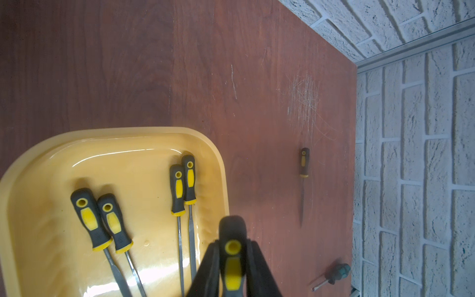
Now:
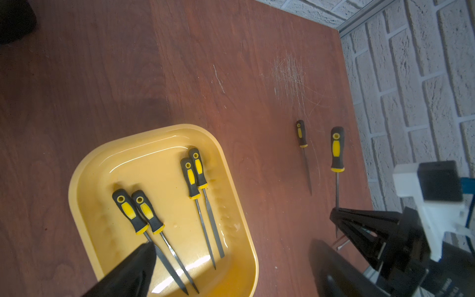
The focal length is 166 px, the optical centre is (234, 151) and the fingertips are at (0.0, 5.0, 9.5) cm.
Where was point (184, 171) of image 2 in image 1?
[171, 181]
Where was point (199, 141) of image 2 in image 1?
[197, 149]
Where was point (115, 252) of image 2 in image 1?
[58, 271]
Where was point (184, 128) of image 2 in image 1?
[185, 133]
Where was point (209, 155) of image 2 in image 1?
[205, 167]
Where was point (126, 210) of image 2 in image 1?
[86, 219]
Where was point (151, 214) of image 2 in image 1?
[118, 228]
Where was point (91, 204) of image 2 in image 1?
[38, 202]
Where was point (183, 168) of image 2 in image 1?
[171, 176]
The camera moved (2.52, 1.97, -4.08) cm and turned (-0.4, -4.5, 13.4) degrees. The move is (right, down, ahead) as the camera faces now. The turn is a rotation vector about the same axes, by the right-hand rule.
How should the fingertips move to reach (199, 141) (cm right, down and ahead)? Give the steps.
Match in image 1: (197, 149)
Lens distortion: small, but non-square pixels can throw off triangulation
Depth ≈ 25.4 cm
Right of the camera = (x − centre x) × depth / focal length = (199 − 234) × 25.4 / 166 = -5.4 cm
Down from the camera = (y − centre y) × depth / focal length = (141 − 151) × 25.4 / 166 = -1.5 cm
Offset = (right, down, depth) − fingertips = (-5.4, -1.5, 25.4) − (0.0, 5.0, 9.5) = (-5.4, -6.5, 15.9) cm
Between the fingers? no
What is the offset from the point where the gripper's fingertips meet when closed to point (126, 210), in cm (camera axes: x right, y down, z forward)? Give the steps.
Match in image 1: (86, 219)
Lens distortion: small
Corrected for the turn = (86, 219) rotated by (0.4, 4.5, -13.4) degrees = (126, 243)
Disparity in y = 243 − 210 = 33 px
Pixels from centre = 243 − 151 = 92 px
Depth = (focal length × move down − pixels from centre × move ahead) / disparity = (166 × 1.97 − 92 × (-4.08)) / 33 = (327.02 − (-375.36)) / 33 = 702.38 / 33 = 21.3 cm
Right of the camera ≈ -13.8 cm
Down from the camera ≈ 7.1 cm
Offset = (right, down, depth) − fingertips = (-13.8, 7.1, 21.3) − (0.0, 5.0, 9.5) = (-13.8, 2.1, 11.8) cm
Between the fingers? no
